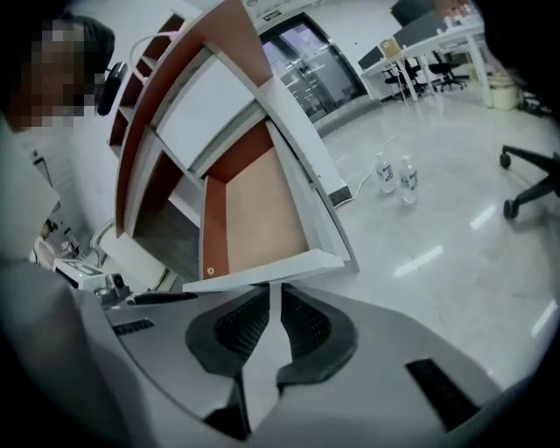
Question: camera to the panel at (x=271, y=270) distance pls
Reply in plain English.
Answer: The camera depth at the panel at (x=271, y=270) is 3.7 inches.

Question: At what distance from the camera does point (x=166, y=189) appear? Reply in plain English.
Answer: Point (x=166, y=189) lies at roughly 21.3 inches from the camera.

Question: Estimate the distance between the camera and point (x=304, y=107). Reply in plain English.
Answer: The camera depth at point (x=304, y=107) is 94.2 inches.

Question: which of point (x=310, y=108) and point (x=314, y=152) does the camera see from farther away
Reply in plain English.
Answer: Between point (x=310, y=108) and point (x=314, y=152), the greater distance from the camera belongs to point (x=310, y=108).

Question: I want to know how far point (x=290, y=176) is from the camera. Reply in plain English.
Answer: The camera sees point (x=290, y=176) at a depth of 5.5 inches.

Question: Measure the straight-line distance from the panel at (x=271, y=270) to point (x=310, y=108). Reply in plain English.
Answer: In the real scene, the panel at (x=271, y=270) and point (x=310, y=108) are separated by 137.8 inches, point to point.

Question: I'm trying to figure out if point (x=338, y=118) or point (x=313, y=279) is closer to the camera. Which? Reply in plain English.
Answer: Of point (x=338, y=118) and point (x=313, y=279), the camera is closer to point (x=313, y=279).

